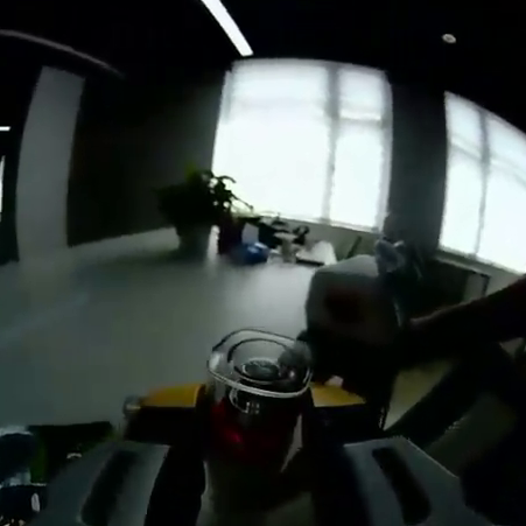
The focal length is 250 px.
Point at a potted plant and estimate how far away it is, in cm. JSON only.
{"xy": [196, 204], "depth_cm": 91.5}
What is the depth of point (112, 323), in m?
0.395
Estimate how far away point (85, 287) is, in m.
0.527
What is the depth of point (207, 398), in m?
0.103
